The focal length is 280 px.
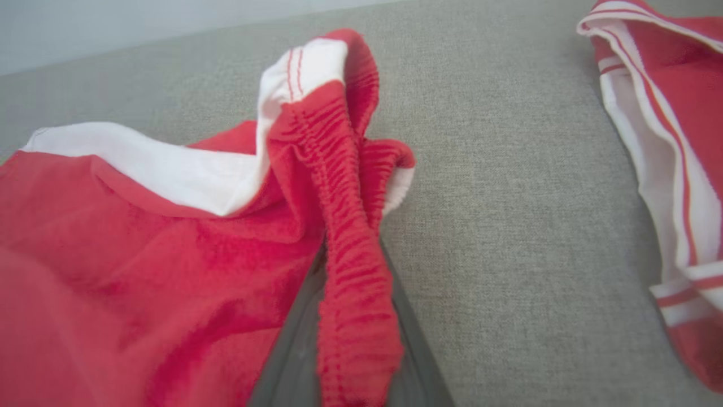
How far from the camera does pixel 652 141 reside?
0.396 feet

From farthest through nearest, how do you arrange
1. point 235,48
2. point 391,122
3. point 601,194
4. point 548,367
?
1. point 235,48
2. point 391,122
3. point 601,194
4. point 548,367

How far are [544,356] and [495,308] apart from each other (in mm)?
24

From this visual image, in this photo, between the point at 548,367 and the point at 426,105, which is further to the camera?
the point at 426,105

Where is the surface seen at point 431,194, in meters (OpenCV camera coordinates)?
(0.035, -0.016, 0.140)

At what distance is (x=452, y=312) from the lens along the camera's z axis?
0.116 m

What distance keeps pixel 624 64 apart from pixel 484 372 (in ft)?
0.564

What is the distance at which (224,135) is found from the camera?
0.168m

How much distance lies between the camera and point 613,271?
0.370 feet

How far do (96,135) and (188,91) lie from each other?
7.2 cm

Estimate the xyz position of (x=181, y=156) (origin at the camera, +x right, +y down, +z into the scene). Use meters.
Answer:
(-0.102, -0.038, 0.153)

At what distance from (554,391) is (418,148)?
4.88 inches

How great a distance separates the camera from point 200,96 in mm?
208

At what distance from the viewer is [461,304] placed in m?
0.116

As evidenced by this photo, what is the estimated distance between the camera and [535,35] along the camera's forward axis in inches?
7.35

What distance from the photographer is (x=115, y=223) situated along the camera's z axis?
154 millimetres

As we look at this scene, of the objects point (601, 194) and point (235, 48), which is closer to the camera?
point (601, 194)
